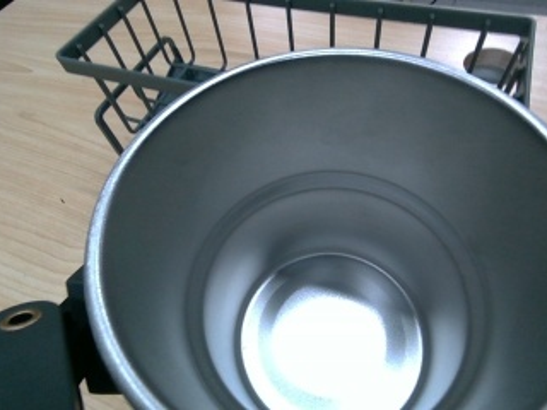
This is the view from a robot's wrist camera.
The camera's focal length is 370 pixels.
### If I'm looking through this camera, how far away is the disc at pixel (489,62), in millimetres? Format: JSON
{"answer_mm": 324}

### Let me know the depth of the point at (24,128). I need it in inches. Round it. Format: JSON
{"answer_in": 13}

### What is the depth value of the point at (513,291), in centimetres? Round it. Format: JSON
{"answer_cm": 6}

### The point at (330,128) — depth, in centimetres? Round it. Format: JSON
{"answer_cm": 8}

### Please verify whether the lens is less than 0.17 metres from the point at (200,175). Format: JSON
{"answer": true}

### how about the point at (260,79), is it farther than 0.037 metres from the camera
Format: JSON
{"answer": true}

